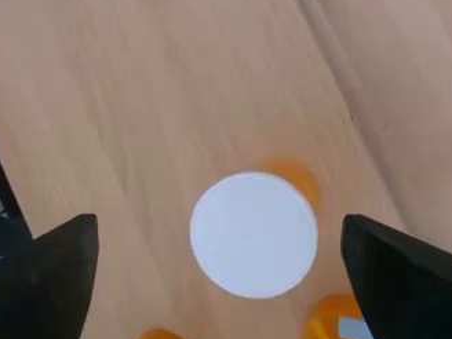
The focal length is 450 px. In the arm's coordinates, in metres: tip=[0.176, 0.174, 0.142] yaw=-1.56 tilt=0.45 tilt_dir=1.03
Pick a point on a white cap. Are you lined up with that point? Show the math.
White cap: at (255, 222)
Where the gripper would land: (266, 192)
Error right in the picture ≈ -0.003 m
Error up in the picture ≈ -0.011 m
Picture right, in the arm's axes = (cos(yaw), sin(yaw)) = (cos(-1.56), sin(-1.56)) = (0.011, -1.000)
Picture up, in the arm's axes = (-sin(yaw), cos(yaw)) = (1.000, 0.011)
Move = error right * picture right + error up * picture up = -0.003 * (0.011, -1.000) + (-0.011) * (1.000, 0.011) = (-0.011, 0.003) m
Goal = tip + move = (0.176, 0.174) + (-0.011, 0.003) = (0.165, 0.177) m
Distance to move = sqrt((-0.011)^2 + 0.003^2) = 0.011 m
Lined up (within 0.02 m)? 0.011 < 0.02, so yes
